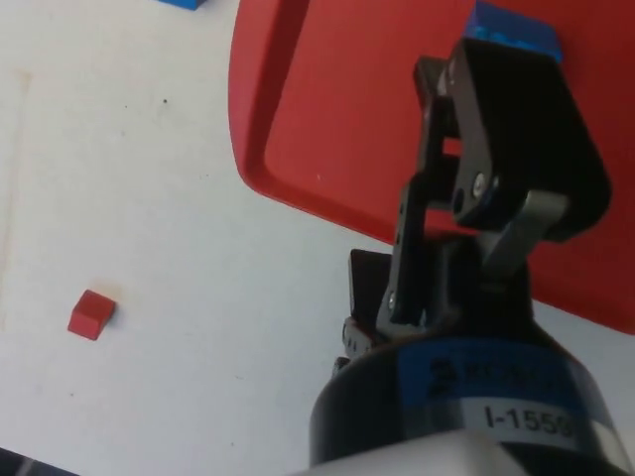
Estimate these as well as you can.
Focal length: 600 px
In this image, which is closer: the blue cube near x=516, y=34 or the tray near x=337, y=99?
(A) the blue cube
(B) the tray
A
If you measured straight from pixel x=185, y=407 to the blue cube near x=516, y=34 with a ruler, what would you get?
(A) 20 in
(B) 4 in
(C) 41 in
(D) 9 in
A
Tell me if pixel x=185, y=407 is beyond 50 in from the camera.
(A) No
(B) Yes
A
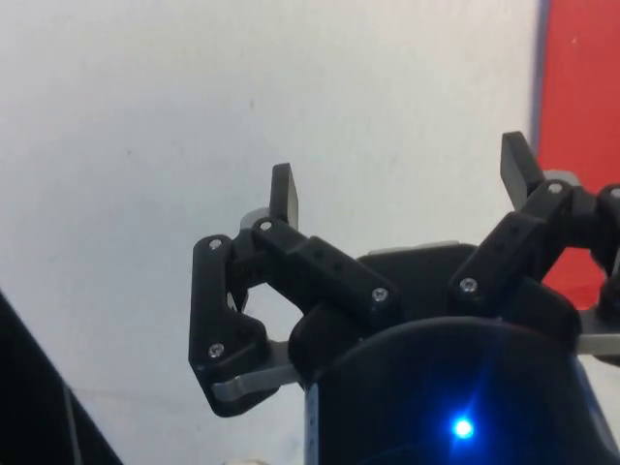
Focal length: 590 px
If you measured straight from pixel x=316, y=19 to the tray near x=582, y=127 with a ruler, what would you get?
(A) 10 in
(B) 15 in
A
Tell me if the tray near x=582, y=127 is beyond 9.3 in from the camera.
(A) Yes
(B) No
A
